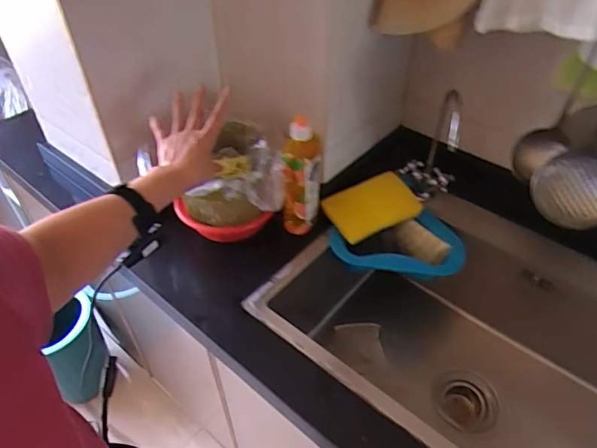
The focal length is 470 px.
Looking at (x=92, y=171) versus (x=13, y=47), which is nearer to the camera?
(x=13, y=47)

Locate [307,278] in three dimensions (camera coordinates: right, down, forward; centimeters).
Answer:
(1.9, 11.0, 94.8)

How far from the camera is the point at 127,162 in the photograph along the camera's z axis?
0.798 meters

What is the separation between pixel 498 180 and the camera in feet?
2.731

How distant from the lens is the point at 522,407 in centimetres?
91.6

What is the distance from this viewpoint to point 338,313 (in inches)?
37.69

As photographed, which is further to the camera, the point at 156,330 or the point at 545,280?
the point at 156,330

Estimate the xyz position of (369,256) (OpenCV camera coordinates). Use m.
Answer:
(0.120, 0.055, 0.797)

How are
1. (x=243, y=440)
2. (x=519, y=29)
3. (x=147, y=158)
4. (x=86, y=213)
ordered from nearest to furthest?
(x=86, y=213) → (x=519, y=29) → (x=147, y=158) → (x=243, y=440)

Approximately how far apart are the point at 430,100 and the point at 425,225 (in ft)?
0.757

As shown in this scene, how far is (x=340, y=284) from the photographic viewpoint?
0.946 m

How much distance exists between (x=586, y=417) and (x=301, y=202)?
0.644 m

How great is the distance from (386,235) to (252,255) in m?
0.247

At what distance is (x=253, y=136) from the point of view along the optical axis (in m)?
0.782

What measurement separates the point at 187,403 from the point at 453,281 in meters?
0.846

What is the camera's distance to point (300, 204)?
77.7 centimetres

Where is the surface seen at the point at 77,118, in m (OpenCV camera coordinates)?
(-0.367, -0.176, 0.781)

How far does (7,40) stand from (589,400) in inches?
46.26

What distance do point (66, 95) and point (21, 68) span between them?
0.410 ft

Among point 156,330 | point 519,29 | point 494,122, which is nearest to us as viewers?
point 519,29

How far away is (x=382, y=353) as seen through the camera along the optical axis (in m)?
0.876

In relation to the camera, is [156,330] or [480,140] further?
[156,330]

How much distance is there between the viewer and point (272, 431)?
3.525 ft
